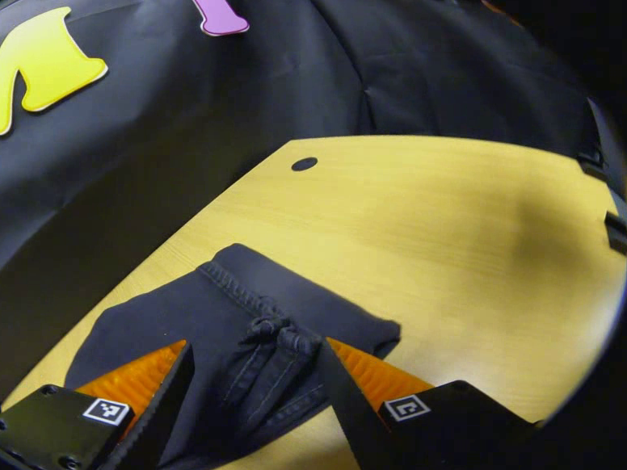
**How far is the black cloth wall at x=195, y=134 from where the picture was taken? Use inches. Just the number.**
15.9

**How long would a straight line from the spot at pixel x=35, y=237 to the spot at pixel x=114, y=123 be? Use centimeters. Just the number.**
24.2

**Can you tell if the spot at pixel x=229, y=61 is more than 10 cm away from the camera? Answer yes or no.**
Yes

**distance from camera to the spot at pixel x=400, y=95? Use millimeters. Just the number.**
566

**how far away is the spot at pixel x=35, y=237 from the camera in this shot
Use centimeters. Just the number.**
20.8

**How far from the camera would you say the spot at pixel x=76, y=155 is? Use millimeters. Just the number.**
246

